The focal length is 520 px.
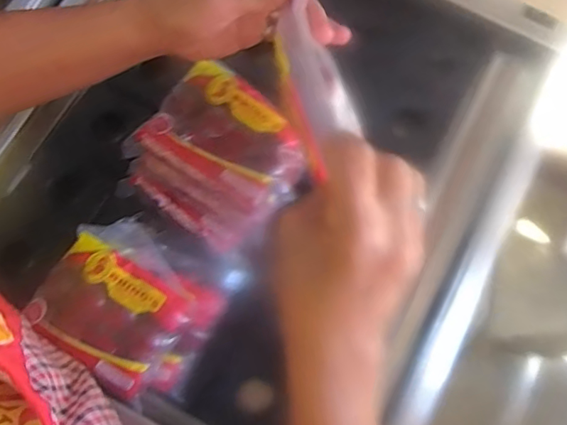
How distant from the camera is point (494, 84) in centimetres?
59.2

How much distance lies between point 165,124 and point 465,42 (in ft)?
1.18

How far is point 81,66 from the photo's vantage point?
38.3 cm

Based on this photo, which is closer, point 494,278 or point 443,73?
point 443,73

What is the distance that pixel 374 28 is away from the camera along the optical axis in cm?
64.4

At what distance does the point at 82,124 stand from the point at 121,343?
263mm

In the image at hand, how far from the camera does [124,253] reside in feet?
1.58

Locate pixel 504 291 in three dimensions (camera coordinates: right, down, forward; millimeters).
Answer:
(560, 201, 1332)

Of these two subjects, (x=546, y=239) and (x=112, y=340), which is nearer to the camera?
(x=112, y=340)

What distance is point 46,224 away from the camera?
22.48 inches

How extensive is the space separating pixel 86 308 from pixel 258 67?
359mm

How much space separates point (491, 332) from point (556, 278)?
203mm

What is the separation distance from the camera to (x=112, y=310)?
0.46m

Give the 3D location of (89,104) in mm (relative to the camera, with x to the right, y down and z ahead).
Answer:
(-217, -120, 585)

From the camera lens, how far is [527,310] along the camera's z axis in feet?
4.17

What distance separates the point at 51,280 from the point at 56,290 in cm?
1.0

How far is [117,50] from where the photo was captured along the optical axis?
37.9cm

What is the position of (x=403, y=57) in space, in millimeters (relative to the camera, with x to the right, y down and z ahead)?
(146, -188, 638)

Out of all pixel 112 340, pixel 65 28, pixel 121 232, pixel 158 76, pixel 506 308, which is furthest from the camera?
pixel 506 308

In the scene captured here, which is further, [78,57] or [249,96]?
[249,96]

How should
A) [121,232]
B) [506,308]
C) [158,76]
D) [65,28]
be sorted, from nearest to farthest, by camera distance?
1. [65,28]
2. [121,232]
3. [158,76]
4. [506,308]

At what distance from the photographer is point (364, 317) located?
258mm

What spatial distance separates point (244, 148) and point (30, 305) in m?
0.23
